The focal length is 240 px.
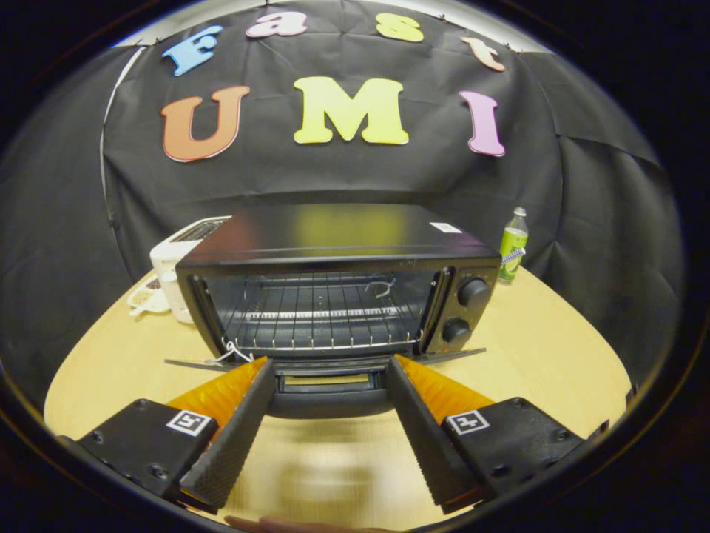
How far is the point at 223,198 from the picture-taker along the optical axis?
2.049 ft

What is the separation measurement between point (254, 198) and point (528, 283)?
783 millimetres

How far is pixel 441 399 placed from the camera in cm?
8.8

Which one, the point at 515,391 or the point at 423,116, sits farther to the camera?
the point at 423,116

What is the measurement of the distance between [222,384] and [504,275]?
1.811 ft

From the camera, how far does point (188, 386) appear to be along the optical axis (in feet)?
0.705

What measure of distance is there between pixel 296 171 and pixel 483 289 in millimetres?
621

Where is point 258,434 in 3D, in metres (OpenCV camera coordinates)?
(-0.093, 0.195, 0.173)

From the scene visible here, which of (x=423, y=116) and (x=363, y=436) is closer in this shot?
(x=363, y=436)

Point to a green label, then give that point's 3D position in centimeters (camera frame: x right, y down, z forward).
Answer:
(512, 246), at (34.9, -5.5, 45.0)

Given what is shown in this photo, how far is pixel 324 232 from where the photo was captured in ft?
0.784

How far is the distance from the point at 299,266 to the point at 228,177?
62.0 centimetres

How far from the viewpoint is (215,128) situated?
21.30 inches

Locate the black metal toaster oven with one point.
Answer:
[337,289]

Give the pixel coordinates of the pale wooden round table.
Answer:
(541, 348)

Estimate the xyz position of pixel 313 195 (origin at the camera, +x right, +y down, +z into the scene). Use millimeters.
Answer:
(-115, -235, 667)

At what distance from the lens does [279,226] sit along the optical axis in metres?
0.256

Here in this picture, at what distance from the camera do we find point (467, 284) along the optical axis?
0.705 ft

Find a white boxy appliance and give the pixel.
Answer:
(172, 259)

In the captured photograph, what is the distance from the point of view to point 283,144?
609 millimetres

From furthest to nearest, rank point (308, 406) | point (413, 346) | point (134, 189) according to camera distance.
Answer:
1. point (134, 189)
2. point (413, 346)
3. point (308, 406)
